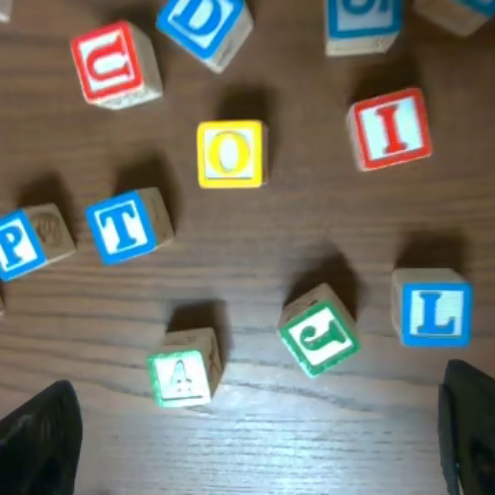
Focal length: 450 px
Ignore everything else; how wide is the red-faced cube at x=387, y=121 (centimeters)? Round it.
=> 3 cm
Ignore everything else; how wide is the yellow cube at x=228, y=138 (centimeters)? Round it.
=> 3 cm
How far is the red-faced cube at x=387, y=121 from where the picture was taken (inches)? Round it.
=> 8 in
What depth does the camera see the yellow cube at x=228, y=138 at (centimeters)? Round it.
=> 20 cm
